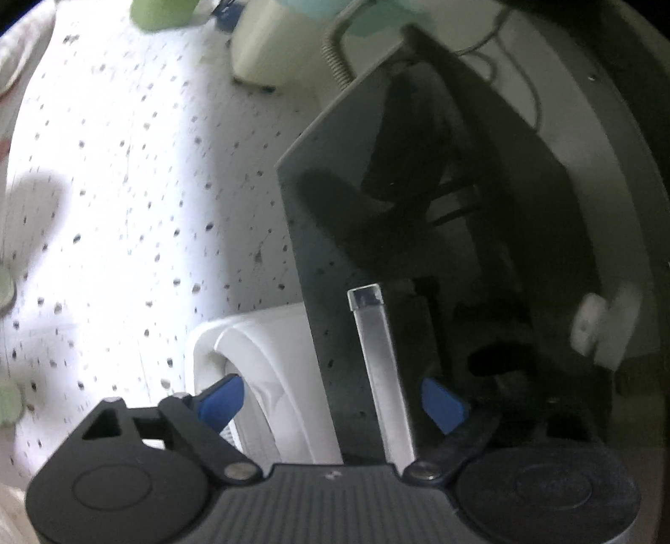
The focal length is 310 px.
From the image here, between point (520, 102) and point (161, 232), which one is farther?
point (161, 232)

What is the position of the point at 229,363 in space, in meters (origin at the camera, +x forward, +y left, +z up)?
(0.461, 0.167, -0.141)

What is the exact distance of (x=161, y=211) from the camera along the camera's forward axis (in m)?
0.650

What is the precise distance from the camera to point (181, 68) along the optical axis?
2.486 ft

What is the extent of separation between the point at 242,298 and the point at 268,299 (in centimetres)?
6.5

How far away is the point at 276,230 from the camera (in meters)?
0.784

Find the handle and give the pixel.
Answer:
[379,370]

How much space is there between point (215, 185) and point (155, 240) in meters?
0.199

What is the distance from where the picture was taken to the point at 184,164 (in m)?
0.689

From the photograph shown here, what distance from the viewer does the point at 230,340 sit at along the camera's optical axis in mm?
437

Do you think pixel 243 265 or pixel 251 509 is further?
pixel 243 265

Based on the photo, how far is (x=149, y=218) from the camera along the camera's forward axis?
0.631 m

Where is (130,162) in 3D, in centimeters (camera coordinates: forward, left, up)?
(63.1, 50.2, 28.4)

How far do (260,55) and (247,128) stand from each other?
0.224 meters

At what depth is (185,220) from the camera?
0.663 metres

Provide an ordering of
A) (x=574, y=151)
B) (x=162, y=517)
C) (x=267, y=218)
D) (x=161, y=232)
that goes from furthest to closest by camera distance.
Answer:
(x=267, y=218) > (x=161, y=232) > (x=574, y=151) > (x=162, y=517)

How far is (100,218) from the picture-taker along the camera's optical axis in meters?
0.565

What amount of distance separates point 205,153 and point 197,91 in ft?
0.834
